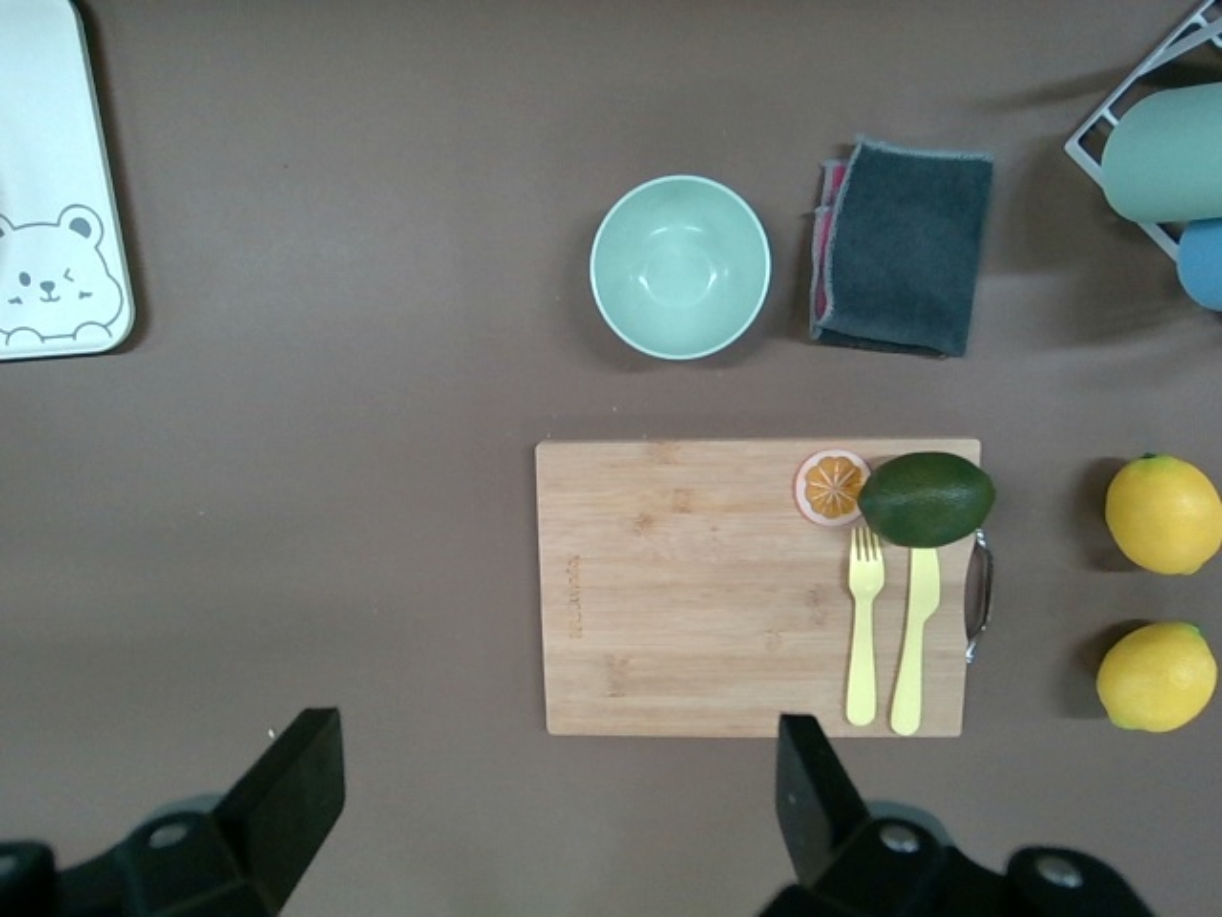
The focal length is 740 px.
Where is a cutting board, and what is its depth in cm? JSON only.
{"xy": [697, 602], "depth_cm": 57.3}
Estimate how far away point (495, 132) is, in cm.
53.9
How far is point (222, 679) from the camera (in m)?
0.623
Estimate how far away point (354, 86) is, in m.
0.540
